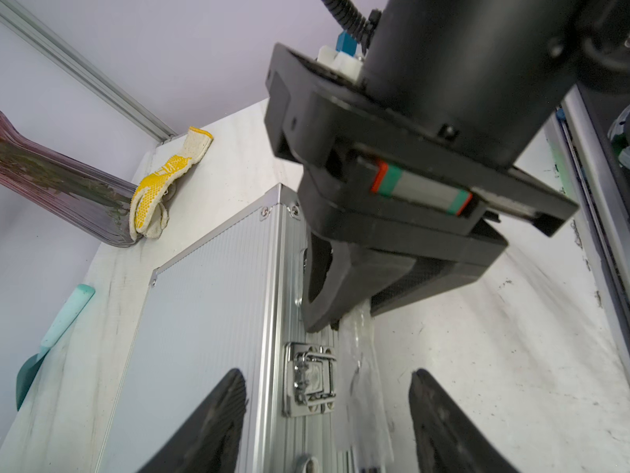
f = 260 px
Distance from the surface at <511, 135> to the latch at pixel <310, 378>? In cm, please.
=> 11.7 cm
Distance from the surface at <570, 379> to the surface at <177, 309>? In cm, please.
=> 26.0 cm
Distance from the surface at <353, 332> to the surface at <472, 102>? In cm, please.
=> 8.7 cm
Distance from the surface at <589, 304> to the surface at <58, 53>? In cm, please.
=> 84.7 cm
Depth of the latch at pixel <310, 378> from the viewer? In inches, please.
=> 4.9 in
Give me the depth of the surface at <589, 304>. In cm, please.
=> 15.3 cm
